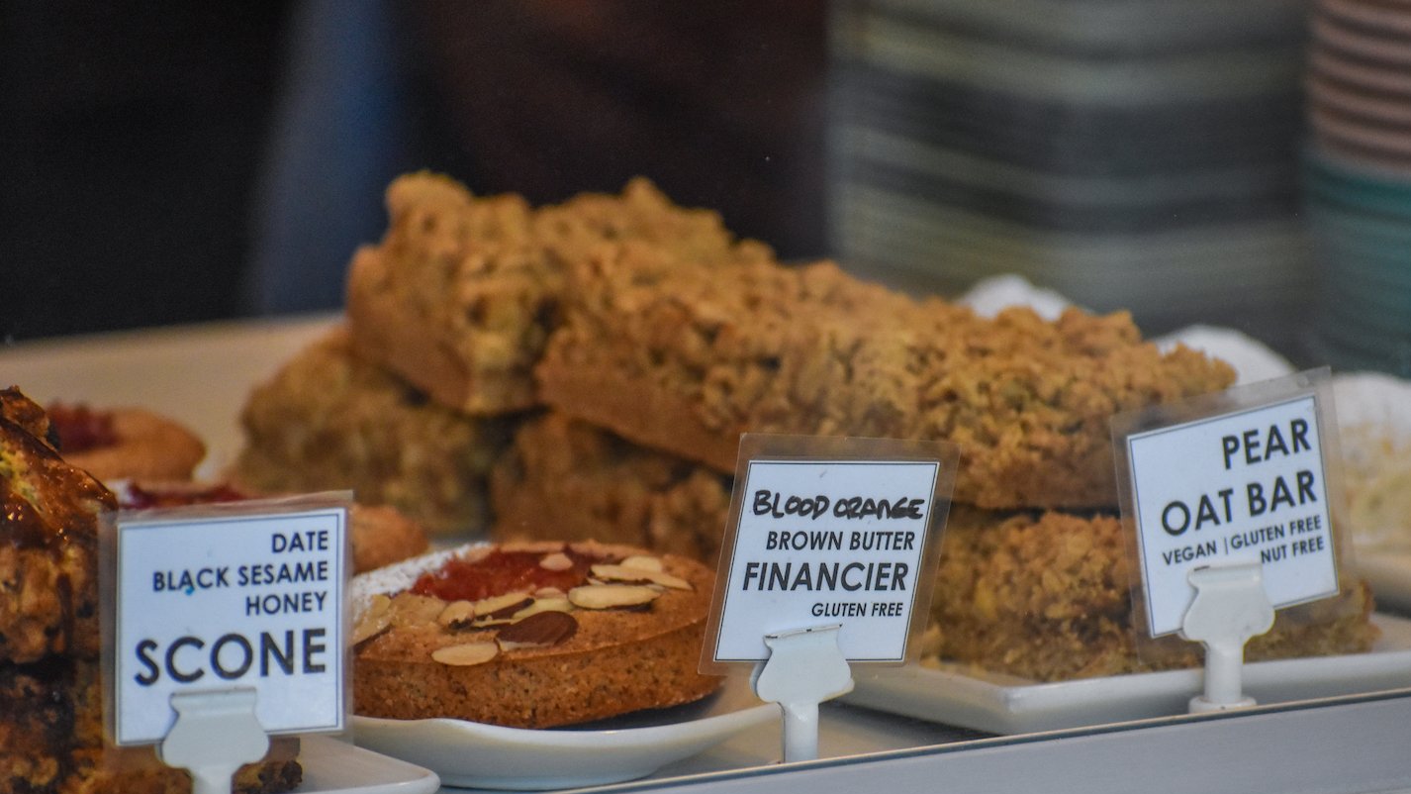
The photo places the plastic sign holder located at 224,633 at a depth of 71 centimeters.
Seen from the camera, the white ceramic dish located at 1172,691 lies at a depth of 83 centimeters.
The white card holder stand located at 1226,629 is at a depth of 82 centimeters.
